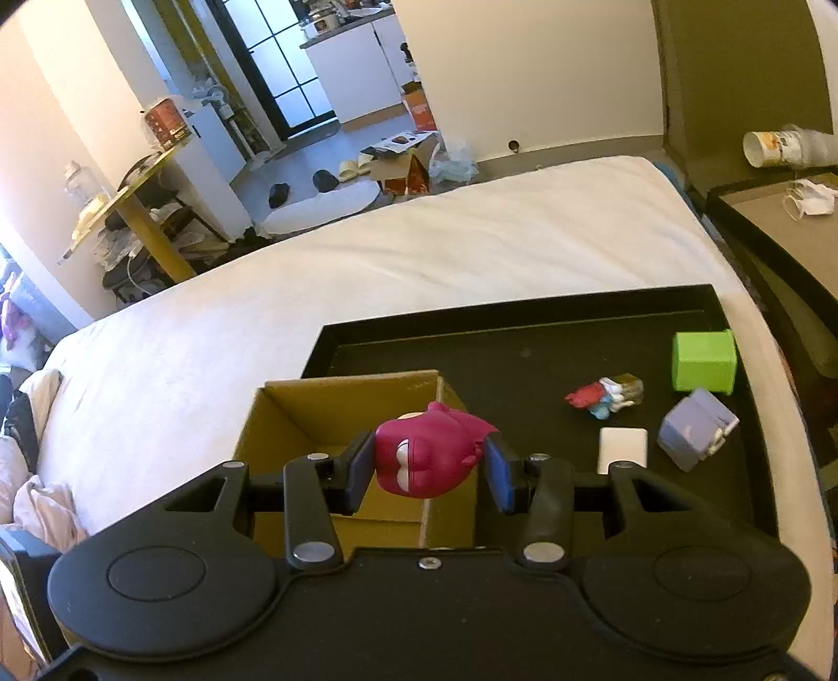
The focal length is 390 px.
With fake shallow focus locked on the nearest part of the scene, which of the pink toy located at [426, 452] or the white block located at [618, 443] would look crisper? the pink toy
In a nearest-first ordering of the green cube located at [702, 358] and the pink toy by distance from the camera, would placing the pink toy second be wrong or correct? wrong
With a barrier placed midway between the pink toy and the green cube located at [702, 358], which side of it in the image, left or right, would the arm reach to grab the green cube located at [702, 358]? right
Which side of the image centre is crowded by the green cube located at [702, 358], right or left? right
